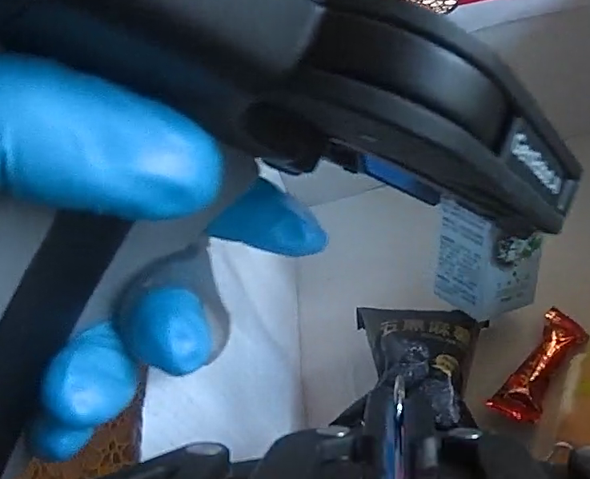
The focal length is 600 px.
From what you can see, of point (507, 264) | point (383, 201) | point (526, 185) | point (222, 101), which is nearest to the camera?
point (222, 101)

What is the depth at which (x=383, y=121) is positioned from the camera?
0.318ft

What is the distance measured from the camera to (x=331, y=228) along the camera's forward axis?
0.318m

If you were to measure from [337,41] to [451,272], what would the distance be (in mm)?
140

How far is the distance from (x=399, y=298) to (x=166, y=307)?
0.166 meters

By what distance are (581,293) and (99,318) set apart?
200 millimetres

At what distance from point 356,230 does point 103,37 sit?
23.8cm

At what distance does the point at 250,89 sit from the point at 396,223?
0.713 ft

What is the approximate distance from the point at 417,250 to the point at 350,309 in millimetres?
45

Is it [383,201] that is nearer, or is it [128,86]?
[128,86]

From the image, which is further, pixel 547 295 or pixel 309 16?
pixel 547 295

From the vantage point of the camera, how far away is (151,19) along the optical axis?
79 millimetres

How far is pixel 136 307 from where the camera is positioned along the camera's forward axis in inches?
4.74

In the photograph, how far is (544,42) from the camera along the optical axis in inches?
10.60

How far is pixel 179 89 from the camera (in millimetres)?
96

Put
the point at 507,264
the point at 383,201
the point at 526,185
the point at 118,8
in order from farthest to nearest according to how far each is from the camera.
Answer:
the point at 383,201 > the point at 507,264 > the point at 526,185 > the point at 118,8

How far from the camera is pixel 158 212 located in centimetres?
9.6

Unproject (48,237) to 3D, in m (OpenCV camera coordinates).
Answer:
(-0.045, -0.001, 0.103)

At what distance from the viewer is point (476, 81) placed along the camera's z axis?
0.098m

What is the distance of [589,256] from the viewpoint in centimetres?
24.7

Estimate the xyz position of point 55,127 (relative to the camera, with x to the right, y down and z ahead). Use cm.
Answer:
(-3.7, -1.7, 8.4)

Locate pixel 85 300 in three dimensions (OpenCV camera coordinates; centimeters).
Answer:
(-4.3, 1.2, 11.5)
